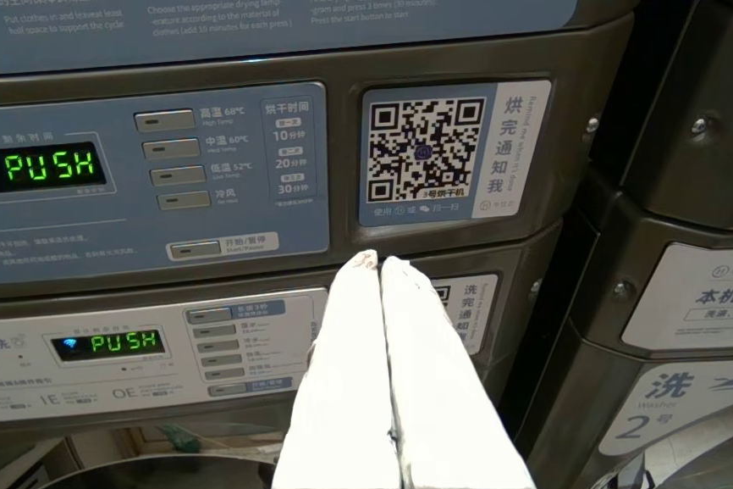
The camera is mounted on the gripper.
What would you say the width of the QR code sticker near (423, 130) is? (Unit: mm) A rough figure will do.
Answer:
64 mm.
